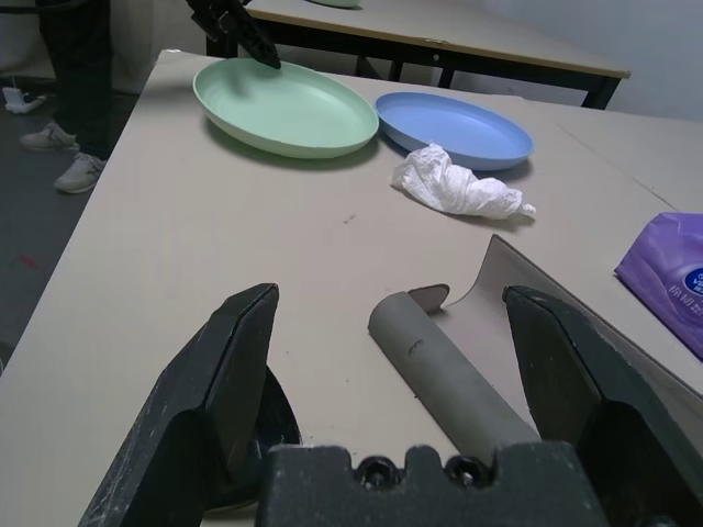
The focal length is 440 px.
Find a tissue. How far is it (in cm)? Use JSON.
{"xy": [447, 187], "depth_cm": 36.8}
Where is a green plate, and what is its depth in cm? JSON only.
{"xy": [293, 112], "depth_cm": 48.7}
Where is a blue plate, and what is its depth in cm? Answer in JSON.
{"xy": [481, 142], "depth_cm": 51.8}
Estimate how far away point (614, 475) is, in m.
0.075
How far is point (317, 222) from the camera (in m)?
0.323
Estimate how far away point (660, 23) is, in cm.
150.5
